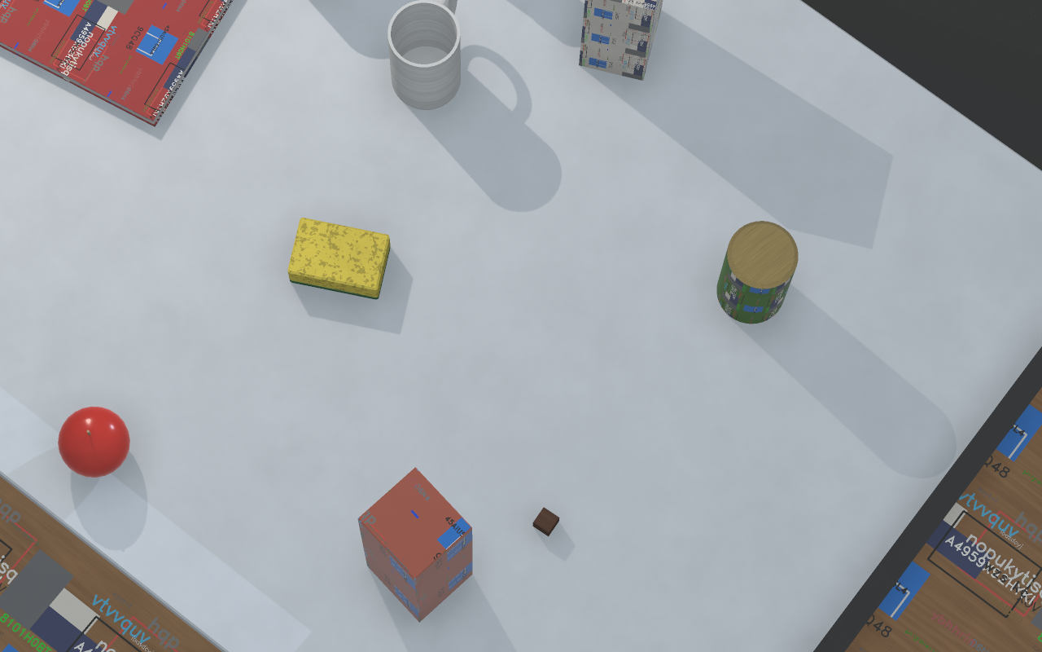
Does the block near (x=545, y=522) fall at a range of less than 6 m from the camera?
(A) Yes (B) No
(A) Yes
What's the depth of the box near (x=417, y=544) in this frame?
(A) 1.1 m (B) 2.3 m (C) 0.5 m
(B) 2.3 m
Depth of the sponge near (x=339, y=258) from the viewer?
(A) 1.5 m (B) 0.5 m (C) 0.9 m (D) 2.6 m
(D) 2.6 m
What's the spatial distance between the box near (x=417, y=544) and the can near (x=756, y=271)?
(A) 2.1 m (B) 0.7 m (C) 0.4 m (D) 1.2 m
(C) 0.4 m
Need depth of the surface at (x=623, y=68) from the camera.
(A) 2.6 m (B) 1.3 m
(A) 2.6 m
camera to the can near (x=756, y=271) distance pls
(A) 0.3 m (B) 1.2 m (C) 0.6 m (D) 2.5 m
(D) 2.5 m
